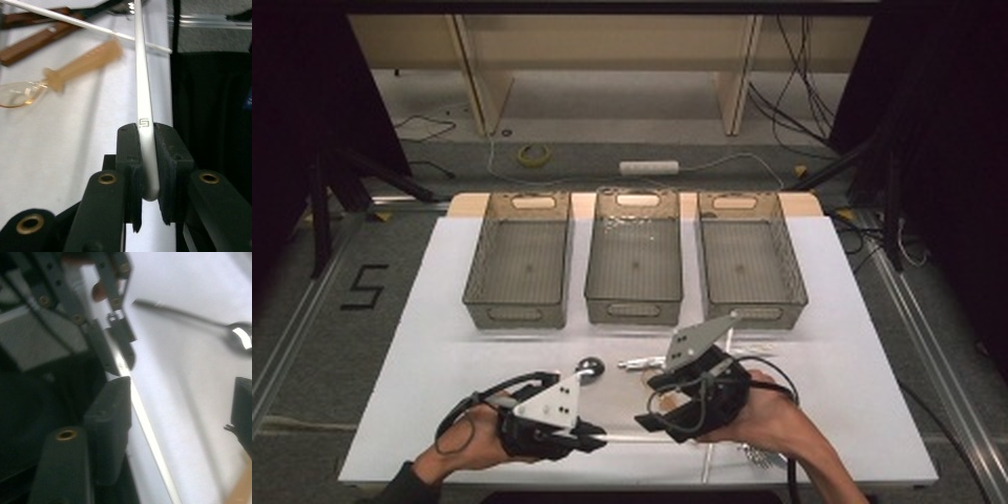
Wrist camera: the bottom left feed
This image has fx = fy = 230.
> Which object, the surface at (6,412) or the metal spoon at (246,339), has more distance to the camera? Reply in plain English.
Looking at the surface at (6,412) and the metal spoon at (246,339), the one further back is the surface at (6,412).
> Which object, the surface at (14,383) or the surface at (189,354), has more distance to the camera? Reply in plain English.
Looking at the surface at (14,383) and the surface at (189,354), the one further back is the surface at (14,383).
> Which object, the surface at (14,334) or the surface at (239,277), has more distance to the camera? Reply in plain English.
Looking at the surface at (14,334) and the surface at (239,277), the one further back is the surface at (14,334).
